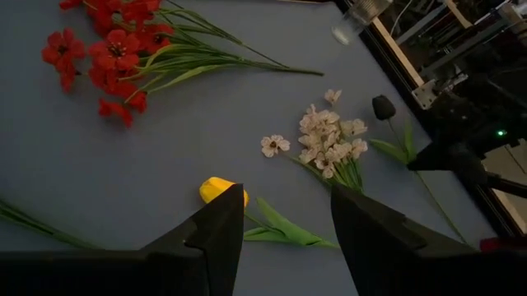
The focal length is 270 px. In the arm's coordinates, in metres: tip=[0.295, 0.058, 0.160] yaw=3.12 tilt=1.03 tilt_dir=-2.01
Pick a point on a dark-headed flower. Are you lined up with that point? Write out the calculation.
Dark-headed flower: at (383, 108)
Where the gripper would land if lowered straight down: (171, 255)
Error right in the image ≈ 0.303 m
Error up in the image ≈ 0.265 m
Image right, in the arm's axes = (cos(yaw), sin(yaw)) = (cos(3.12), sin(3.12)) = (-1.000, 0.022)
Image up, in the arm's axes = (-sin(yaw), cos(yaw)) = (-0.022, -1.000)
Move = error right * image right + error up * image up = 0.303 * (-1.000, 0.022) + 0.265 * (-0.022, -1.000) = (-0.309, -0.258) m
New position = tip + move = (0.295, 0.058) + (-0.309, -0.258) = (-0.014, -0.200) m
Length of the move = sqrt((-0.309)^2 + (-0.258)^2) = 0.403 m
Lined up (within 0.02 m)? 0.403 >= 0.02, so no
